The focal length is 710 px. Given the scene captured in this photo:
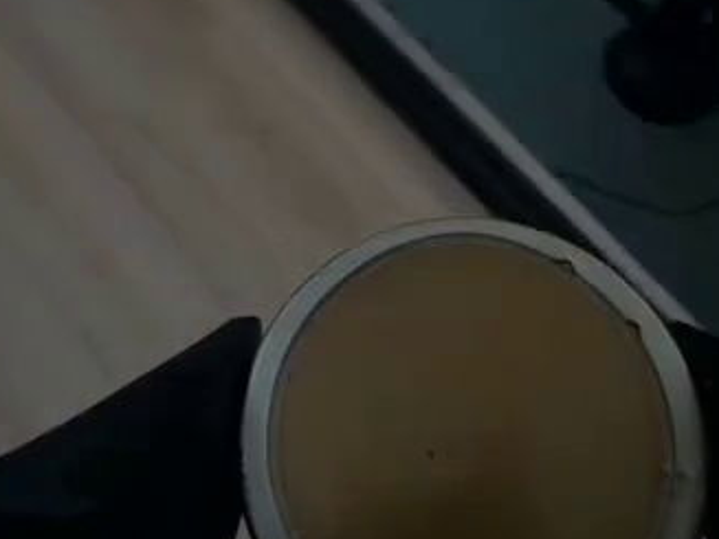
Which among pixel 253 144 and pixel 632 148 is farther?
pixel 632 148

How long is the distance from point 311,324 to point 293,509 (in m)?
0.02

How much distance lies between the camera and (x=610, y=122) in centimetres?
139.5

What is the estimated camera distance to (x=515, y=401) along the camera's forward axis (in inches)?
3.60

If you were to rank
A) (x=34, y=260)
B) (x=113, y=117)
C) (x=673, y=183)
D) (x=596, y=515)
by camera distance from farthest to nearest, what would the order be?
(x=673, y=183) > (x=113, y=117) > (x=34, y=260) > (x=596, y=515)

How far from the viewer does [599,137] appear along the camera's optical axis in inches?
54.31

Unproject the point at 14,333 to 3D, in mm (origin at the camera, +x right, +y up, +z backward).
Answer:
(-149, -27, -320)

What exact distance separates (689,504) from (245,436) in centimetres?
5.4

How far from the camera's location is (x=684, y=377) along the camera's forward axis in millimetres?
91

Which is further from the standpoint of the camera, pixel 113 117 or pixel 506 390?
pixel 113 117

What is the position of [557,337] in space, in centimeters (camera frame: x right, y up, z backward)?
(2.6, -0.9, -9.3)

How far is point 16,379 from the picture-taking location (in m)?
0.31

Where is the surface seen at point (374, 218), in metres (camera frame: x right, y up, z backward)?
(0.008, 0.025, -0.354)

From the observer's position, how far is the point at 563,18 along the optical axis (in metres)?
1.48

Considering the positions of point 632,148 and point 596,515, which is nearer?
point 596,515

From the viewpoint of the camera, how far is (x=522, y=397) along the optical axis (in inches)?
3.60

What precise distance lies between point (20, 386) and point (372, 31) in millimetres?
242

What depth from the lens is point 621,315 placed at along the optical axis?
3.64 inches

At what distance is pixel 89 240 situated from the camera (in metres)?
0.34

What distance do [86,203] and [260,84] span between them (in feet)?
0.35

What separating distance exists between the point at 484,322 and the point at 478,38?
4.759 feet

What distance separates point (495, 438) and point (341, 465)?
1.9 cm

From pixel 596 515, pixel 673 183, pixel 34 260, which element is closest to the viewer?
pixel 596 515
